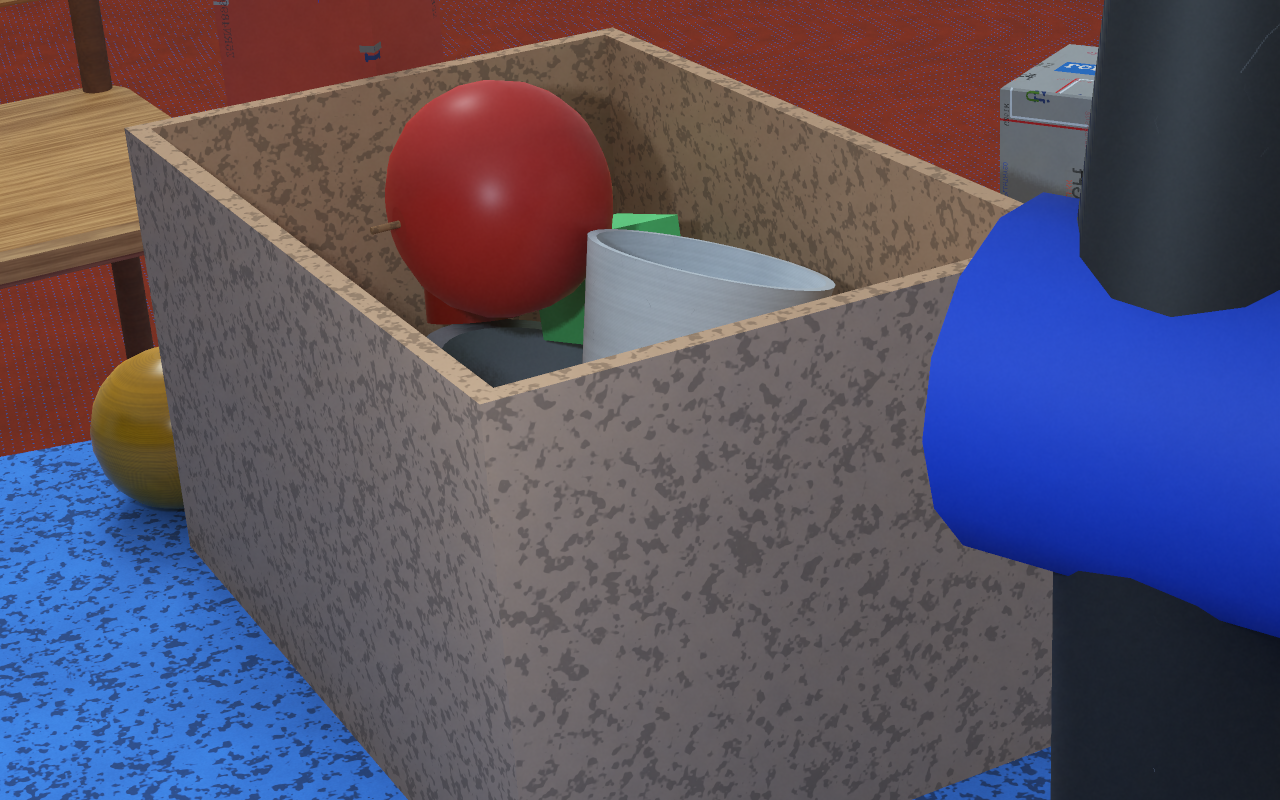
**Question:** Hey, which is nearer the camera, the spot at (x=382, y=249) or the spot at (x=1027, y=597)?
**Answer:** the spot at (x=1027, y=597)

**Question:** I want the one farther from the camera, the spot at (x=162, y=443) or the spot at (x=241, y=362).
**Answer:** the spot at (x=162, y=443)

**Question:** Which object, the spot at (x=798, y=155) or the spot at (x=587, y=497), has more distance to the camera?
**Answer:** the spot at (x=798, y=155)

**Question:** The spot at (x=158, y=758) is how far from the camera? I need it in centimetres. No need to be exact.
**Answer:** 78cm

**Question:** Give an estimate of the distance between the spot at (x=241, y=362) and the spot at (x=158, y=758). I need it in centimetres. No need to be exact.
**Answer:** 13cm

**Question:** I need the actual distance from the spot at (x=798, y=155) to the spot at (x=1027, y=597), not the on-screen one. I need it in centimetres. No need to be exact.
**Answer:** 18cm

